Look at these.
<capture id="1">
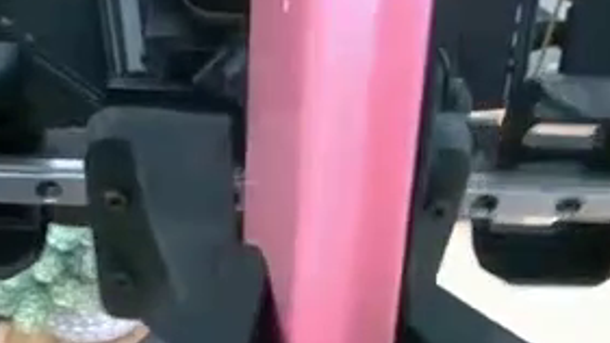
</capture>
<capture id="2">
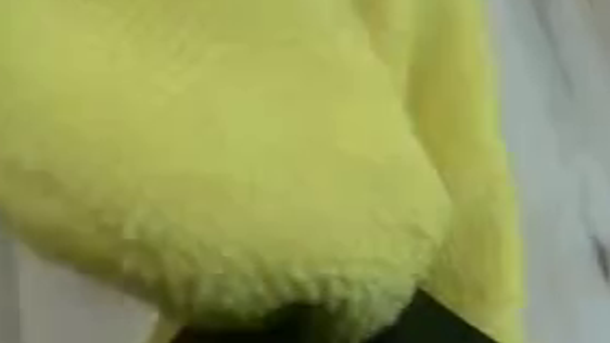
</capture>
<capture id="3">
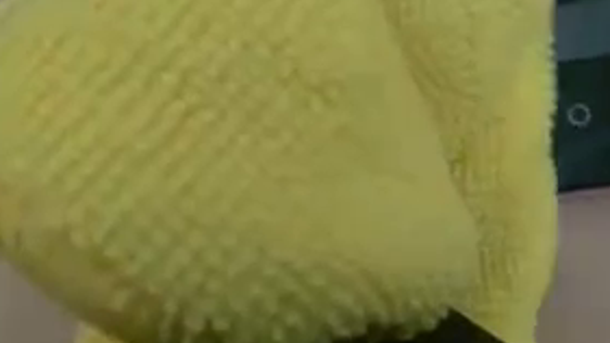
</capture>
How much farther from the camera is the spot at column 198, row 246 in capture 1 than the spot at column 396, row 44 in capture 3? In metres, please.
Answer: 0.043
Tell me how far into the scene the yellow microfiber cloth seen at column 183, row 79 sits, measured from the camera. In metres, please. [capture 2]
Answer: 0.081
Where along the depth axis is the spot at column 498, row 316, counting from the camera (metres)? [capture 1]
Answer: 0.538
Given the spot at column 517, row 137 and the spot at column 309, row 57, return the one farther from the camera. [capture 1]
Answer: spot at column 517, row 137
